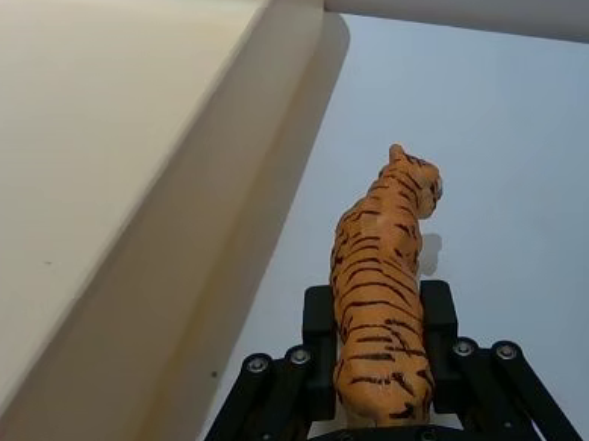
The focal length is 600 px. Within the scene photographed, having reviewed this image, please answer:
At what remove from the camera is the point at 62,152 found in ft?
0.859

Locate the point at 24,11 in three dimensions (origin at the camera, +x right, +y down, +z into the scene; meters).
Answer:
(-0.145, -0.114, 0.332)

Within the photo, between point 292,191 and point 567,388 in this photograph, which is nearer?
point 567,388

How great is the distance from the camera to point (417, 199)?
177 mm

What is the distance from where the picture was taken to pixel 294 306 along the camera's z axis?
204 millimetres

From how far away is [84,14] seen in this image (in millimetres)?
329

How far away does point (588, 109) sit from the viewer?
10.49 inches

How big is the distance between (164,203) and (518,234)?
0.456ft

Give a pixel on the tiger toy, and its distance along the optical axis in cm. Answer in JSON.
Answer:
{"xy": [380, 297], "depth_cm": 15.6}

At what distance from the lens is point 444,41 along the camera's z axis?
0.304 meters

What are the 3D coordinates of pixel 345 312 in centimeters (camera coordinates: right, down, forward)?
(1.4, 2.4, 15.7)

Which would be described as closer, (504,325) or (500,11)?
(504,325)

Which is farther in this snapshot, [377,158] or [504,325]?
[377,158]

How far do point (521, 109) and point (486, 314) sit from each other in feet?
0.378

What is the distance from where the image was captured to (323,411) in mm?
151

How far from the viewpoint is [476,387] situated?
5.47 inches

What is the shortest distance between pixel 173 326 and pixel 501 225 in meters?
0.127

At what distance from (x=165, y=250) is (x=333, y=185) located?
0.325ft
